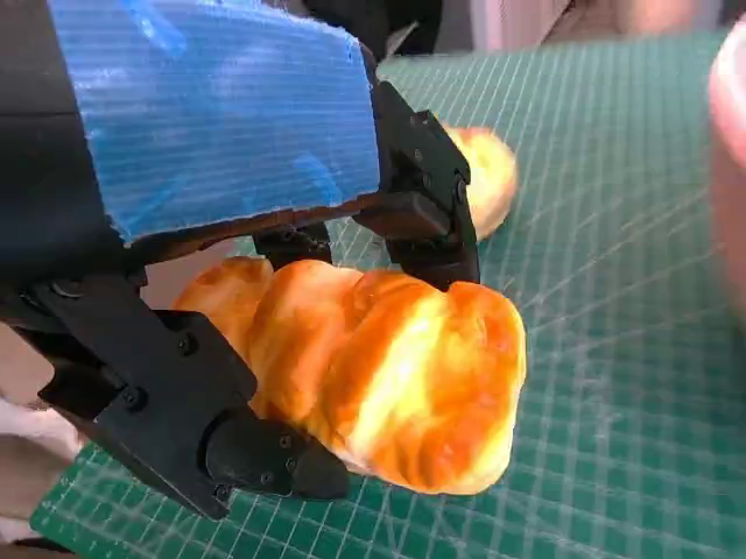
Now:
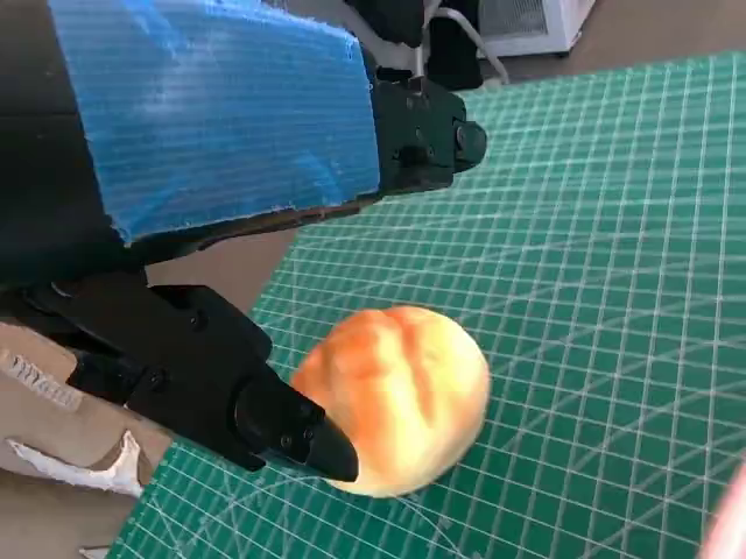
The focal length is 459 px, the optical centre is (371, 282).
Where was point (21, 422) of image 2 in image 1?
out of view
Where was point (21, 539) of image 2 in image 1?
out of view
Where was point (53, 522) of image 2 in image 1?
out of view
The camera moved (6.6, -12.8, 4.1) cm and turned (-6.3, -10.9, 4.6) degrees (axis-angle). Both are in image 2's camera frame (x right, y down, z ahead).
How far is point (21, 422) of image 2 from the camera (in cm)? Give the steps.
In image 1: out of view, so can't triangulate
Depth by eye ≈ 49.7 cm
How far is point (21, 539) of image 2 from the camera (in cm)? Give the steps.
In image 1: out of view, so can't triangulate
Depth by eye ≈ 56.5 cm
